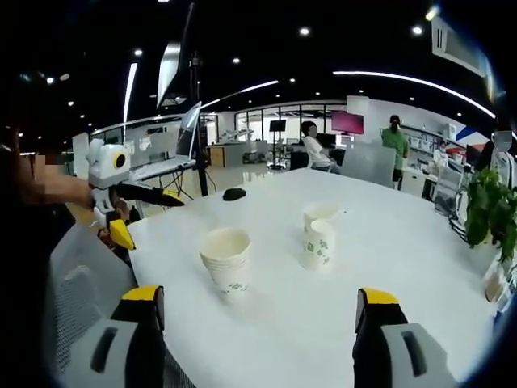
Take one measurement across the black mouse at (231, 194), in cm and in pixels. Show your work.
True size ~ 9.4 cm
Edges: (222, 195), (246, 193)
Apparent size = sqrt((246 - 222)**2 + (195 - 193)**2) = 24 px
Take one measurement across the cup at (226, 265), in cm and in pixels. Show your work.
True size ~ 5.9 cm
Edges: (204, 265), (249, 265)
Apparent size = 249 - 204 = 45 px
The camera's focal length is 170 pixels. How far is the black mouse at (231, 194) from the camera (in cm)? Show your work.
Depth = focal length * true size / apparent size = 170 * 9.4 / 24 = 66.6 cm
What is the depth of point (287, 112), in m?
5.187
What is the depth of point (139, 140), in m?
4.488
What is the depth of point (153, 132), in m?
4.685
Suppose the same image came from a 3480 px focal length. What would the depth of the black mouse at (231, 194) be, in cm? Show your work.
Depth = focal length * true size / apparent size = 3480 * 9.4 / 24 = 1363.0 cm
